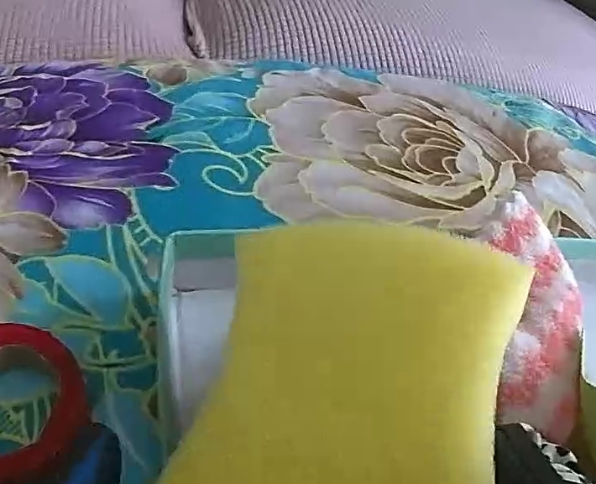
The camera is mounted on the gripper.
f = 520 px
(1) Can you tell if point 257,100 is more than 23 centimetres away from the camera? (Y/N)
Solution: Y
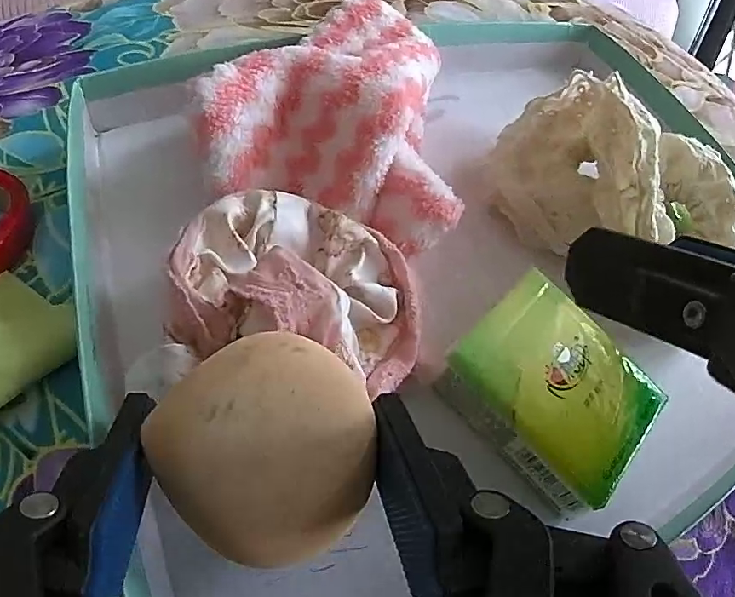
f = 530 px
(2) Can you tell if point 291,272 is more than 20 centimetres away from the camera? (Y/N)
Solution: N
